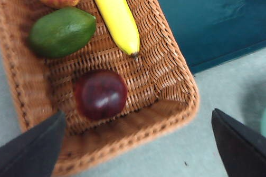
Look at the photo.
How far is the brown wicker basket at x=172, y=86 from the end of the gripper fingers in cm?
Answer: 19.0 centimetres
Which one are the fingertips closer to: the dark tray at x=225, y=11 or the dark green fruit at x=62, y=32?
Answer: the dark green fruit
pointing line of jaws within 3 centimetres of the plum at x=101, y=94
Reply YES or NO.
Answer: NO
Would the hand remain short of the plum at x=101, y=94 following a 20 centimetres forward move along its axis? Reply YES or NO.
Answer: NO
